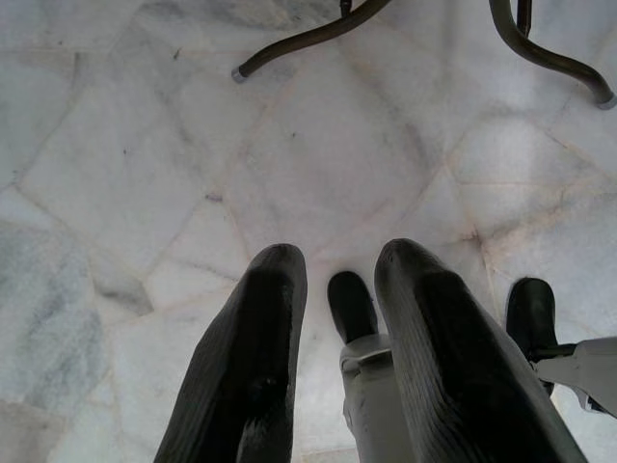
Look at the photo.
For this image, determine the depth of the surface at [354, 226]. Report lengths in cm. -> 68.6
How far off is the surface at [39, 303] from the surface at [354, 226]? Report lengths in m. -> 0.613
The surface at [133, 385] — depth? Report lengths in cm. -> 70.7
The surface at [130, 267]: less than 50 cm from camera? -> No
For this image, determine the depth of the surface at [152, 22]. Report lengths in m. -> 0.750
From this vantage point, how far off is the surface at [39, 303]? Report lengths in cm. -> 73.2
